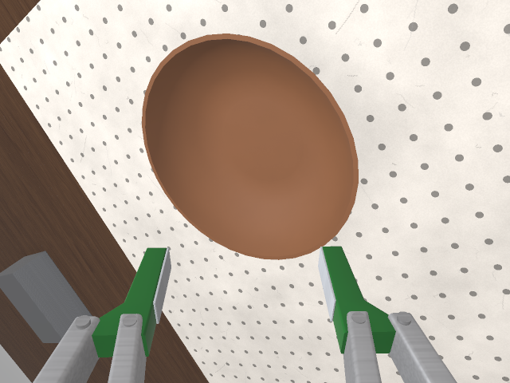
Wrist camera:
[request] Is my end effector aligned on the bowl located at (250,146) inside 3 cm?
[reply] Yes.
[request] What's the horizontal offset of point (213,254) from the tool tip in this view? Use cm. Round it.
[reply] 3 cm to the left.
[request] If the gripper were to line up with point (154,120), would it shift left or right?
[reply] Left.
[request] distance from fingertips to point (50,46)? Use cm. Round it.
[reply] About 30 cm.
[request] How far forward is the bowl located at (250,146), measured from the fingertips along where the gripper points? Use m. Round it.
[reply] About 0.15 m.
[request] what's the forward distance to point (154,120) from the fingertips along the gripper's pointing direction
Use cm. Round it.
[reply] About 15 cm.
